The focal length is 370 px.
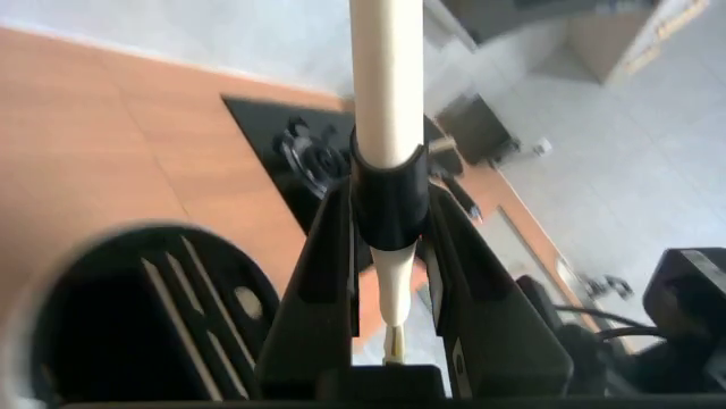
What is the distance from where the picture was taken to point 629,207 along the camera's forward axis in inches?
63.70

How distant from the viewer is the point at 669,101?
1500 mm

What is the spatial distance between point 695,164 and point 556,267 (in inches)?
27.33

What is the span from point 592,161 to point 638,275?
0.557 metres

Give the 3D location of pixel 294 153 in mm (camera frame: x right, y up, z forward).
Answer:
(-134, 106, 715)

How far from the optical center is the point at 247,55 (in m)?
0.737

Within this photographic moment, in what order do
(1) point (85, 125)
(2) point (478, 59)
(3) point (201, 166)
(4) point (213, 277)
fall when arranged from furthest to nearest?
(2) point (478, 59)
(3) point (201, 166)
(1) point (85, 125)
(4) point (213, 277)

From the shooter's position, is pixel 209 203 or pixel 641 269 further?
pixel 641 269

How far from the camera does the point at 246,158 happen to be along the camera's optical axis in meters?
0.638

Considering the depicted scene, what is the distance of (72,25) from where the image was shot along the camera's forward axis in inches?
19.37

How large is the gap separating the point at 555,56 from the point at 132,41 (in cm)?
169.8

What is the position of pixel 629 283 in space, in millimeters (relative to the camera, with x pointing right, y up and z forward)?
(1226, -345, 1659)

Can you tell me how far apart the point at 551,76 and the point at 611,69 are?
0.305 metres

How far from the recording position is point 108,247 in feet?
0.607

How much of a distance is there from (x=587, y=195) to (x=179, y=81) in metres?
1.725

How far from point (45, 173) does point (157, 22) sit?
0.318 meters

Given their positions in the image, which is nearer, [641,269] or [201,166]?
[201,166]

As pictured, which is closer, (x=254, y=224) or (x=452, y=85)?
(x=254, y=224)

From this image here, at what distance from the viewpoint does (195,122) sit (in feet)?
1.944

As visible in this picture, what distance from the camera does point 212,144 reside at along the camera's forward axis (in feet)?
1.947

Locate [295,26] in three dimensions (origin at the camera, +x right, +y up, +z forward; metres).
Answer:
(-0.131, 0.354, 0.709)

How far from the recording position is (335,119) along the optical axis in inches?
37.39

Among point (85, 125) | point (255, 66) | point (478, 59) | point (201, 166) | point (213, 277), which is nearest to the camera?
point (213, 277)
